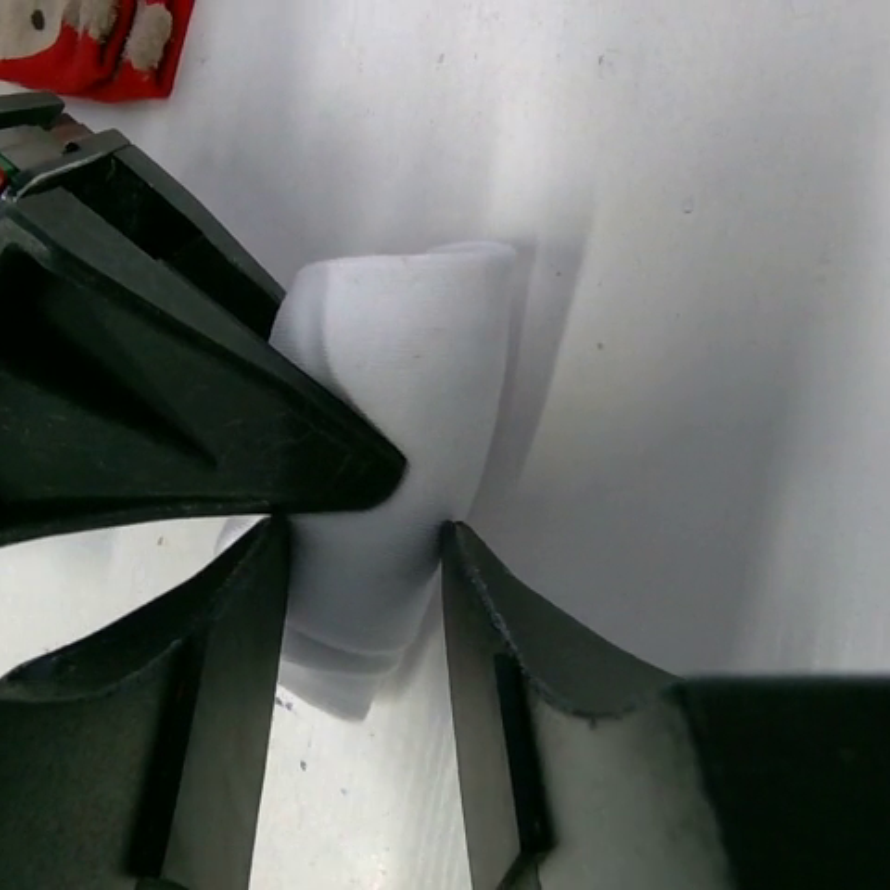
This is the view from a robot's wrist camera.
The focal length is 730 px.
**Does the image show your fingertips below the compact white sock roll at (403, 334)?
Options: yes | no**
yes

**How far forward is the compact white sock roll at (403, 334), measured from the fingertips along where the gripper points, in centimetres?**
1.9 cm

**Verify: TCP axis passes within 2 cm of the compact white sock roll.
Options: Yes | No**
No

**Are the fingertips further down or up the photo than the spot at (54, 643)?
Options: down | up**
up

